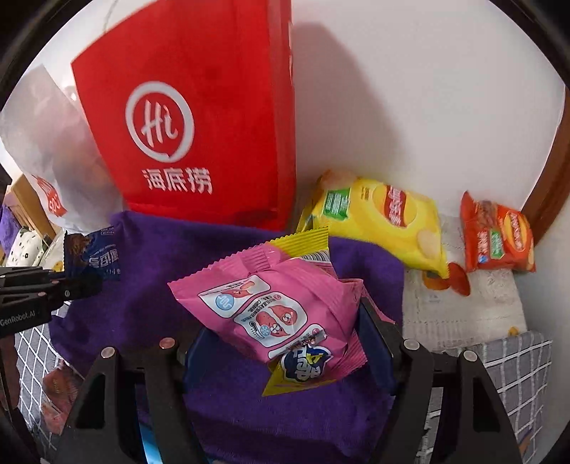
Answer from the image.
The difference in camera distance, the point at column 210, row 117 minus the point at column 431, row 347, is -2.3 centimeters.
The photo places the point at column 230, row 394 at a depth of 14.8 centimeters.
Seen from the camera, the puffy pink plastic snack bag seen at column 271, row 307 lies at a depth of 9.1 centimeters.
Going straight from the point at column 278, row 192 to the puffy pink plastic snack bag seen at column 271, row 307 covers 12.9 centimeters.
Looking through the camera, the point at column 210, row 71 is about 11.3 centimeters away.
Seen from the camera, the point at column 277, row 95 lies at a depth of 13.2 centimeters.
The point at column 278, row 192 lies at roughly 19.7 centimeters from the camera.
